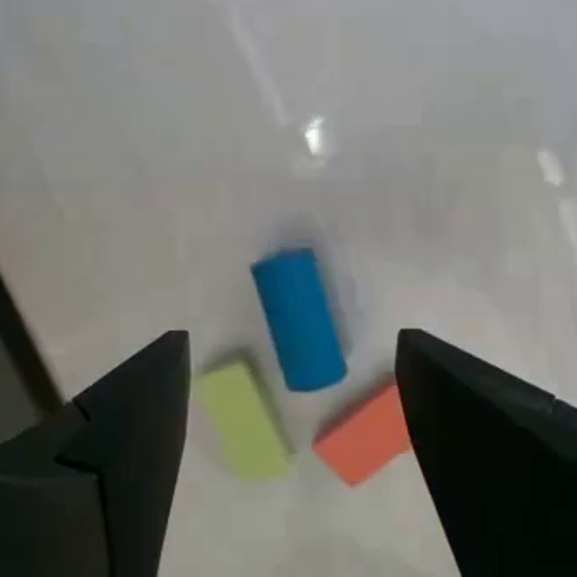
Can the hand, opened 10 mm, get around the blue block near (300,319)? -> nope
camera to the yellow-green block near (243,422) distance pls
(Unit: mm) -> 284 mm
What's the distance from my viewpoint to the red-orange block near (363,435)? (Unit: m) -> 0.278 m
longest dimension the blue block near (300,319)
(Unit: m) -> 0.068 m
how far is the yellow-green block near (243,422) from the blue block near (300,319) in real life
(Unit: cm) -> 6.9 cm
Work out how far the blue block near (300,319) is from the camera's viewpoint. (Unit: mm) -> 253 mm
